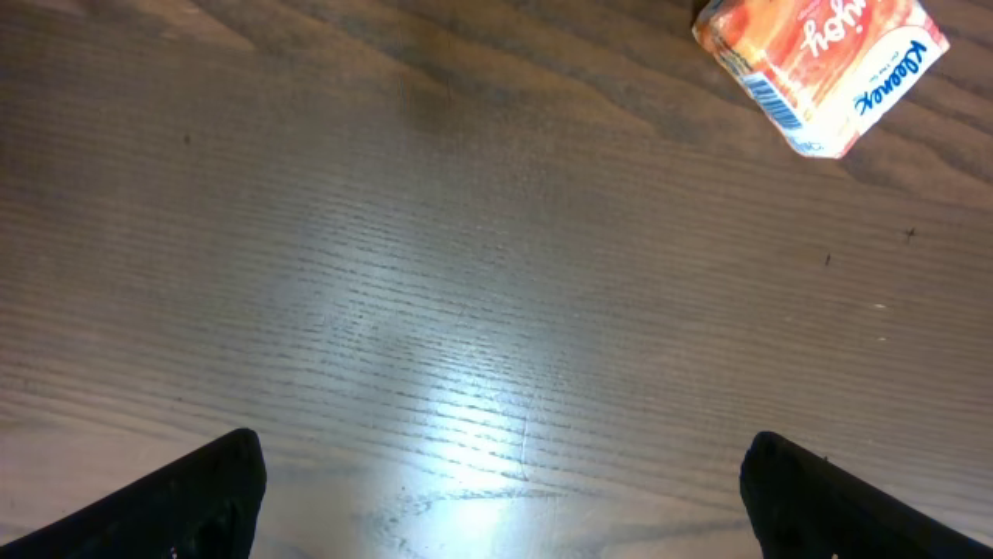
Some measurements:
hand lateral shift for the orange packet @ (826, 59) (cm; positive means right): 12
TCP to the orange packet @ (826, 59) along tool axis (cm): 12
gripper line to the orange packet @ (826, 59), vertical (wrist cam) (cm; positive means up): 6
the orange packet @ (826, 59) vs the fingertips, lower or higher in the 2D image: higher
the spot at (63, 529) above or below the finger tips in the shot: below
